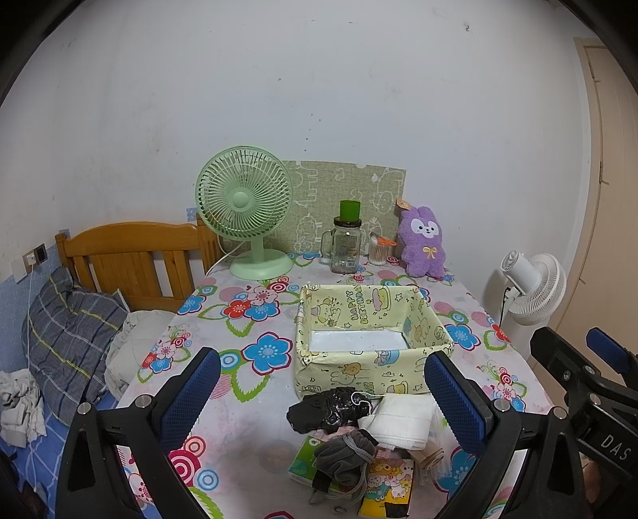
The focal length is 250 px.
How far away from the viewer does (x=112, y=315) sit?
0.65 m

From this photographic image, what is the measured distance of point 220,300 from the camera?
512 millimetres

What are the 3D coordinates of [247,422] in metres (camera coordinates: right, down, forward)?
(-0.094, 0.183, 0.266)

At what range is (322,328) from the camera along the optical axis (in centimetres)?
41.4

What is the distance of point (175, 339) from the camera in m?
0.38

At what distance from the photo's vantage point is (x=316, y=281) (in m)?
0.61

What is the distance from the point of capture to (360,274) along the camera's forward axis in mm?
645

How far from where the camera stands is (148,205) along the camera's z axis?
0.66 metres

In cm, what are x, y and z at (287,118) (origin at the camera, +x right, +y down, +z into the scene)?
(-9.6, -45.3, 58.2)

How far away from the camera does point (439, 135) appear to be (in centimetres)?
60.0

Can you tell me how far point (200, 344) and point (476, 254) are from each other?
3.002 feet

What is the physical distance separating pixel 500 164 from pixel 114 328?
1480mm

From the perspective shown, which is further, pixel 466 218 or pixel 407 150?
pixel 466 218

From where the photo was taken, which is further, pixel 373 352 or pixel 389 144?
pixel 389 144

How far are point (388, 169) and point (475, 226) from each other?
38.6cm

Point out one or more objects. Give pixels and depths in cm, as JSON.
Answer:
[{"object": "grey pouch", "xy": [345, 457], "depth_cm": 18.7}, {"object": "black bag", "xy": [327, 409], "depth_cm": 25.0}, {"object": "yellow box", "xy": [359, 373], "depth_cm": 26.8}, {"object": "table", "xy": [247, 431], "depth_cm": 25.3}, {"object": "folded white cloth", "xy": [402, 421], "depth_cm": 22.3}]

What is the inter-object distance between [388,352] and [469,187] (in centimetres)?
71.0

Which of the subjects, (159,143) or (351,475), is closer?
(351,475)
